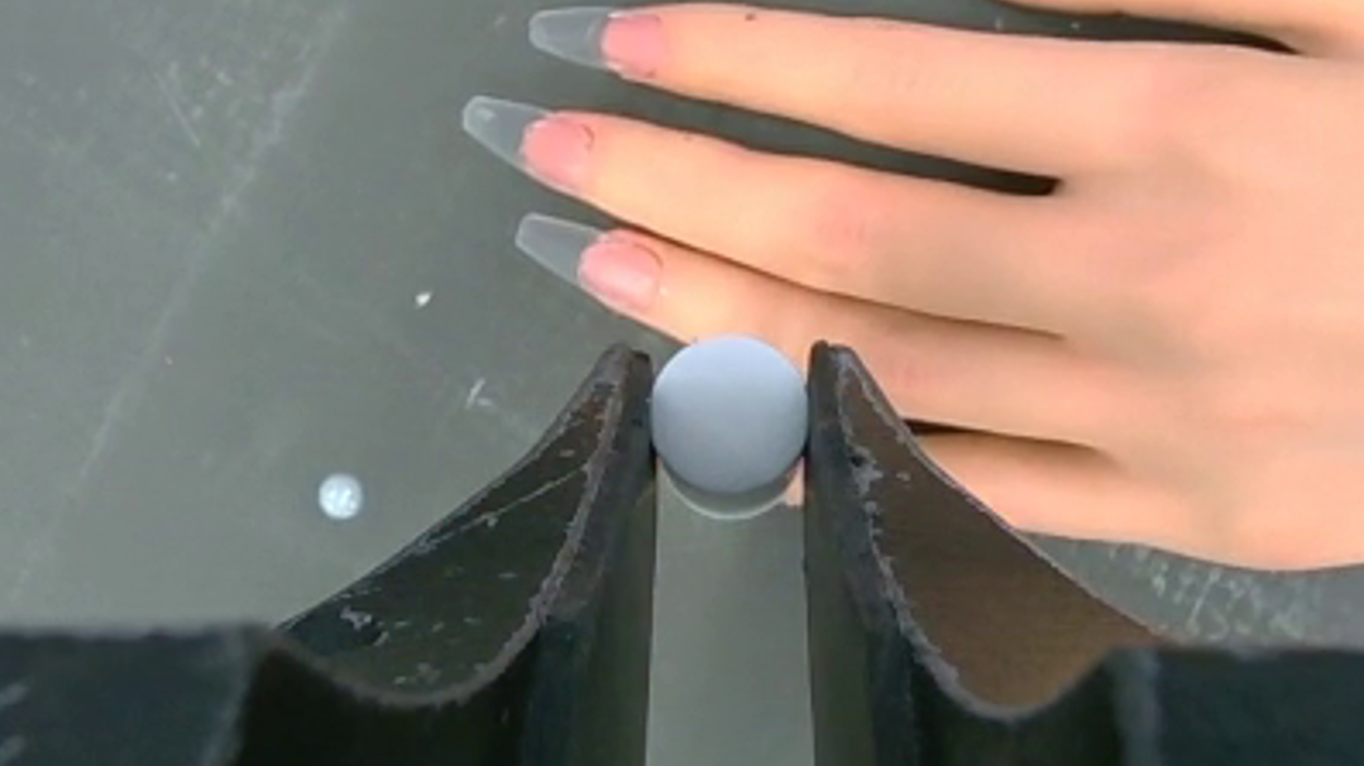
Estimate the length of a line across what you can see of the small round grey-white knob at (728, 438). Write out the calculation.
True size ≈ 1.7 cm
Edge pixels: (728, 338), (728, 513)
Size in pixels = 513 - 338 = 175 px
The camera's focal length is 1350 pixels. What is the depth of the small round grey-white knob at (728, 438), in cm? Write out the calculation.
Depth = focal length · true size / size in pixels = 1350 · 1.7 / 175 = 13.1 cm
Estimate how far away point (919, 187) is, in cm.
18.1
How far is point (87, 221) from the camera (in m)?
0.210
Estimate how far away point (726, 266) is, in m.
0.192
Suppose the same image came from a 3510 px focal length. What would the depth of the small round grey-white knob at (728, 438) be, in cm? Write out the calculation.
Depth = focal length · true size / size in pixels = 3510 · 1.7 / 175 = 34.1 cm
